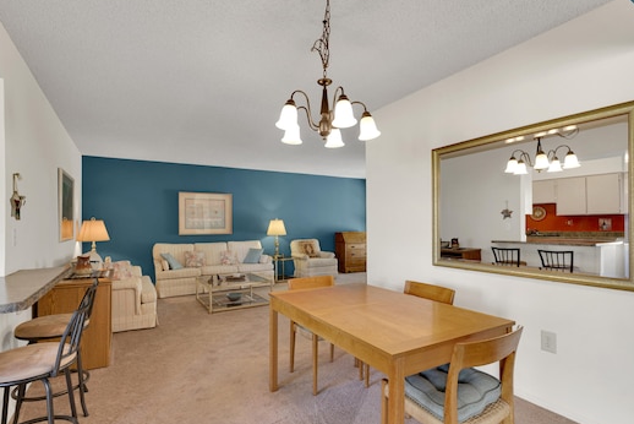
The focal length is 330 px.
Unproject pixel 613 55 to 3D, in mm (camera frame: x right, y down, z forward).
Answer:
(1614, -844, 1835)

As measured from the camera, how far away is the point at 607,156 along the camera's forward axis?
190cm

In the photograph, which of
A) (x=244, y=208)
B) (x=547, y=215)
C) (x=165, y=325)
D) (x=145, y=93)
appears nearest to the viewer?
(x=547, y=215)

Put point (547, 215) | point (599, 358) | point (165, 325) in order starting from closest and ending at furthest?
1. point (599, 358)
2. point (547, 215)
3. point (165, 325)

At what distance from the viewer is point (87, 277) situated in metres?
2.85

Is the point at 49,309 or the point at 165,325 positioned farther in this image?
the point at 165,325

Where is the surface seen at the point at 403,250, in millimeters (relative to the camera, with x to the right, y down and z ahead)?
(813, 371, 3094)

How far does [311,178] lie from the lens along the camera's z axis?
7.56m

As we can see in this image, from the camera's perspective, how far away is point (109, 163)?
5669mm

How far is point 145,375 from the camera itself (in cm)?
249

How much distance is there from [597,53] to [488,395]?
1.94 meters

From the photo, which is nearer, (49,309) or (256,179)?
(49,309)

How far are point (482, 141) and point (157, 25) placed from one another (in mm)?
2289

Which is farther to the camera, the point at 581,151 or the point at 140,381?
the point at 140,381

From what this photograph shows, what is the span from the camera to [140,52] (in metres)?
2.25

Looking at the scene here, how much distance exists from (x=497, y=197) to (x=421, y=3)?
1.50m

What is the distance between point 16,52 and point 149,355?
2.49 metres

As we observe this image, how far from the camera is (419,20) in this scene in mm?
1950

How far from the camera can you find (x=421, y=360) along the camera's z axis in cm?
131

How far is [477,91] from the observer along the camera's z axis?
8.23 ft

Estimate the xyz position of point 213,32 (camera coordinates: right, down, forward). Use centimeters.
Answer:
(-63, -109, 203)

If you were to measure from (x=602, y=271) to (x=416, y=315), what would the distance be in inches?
44.8

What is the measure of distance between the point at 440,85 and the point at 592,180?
1330mm
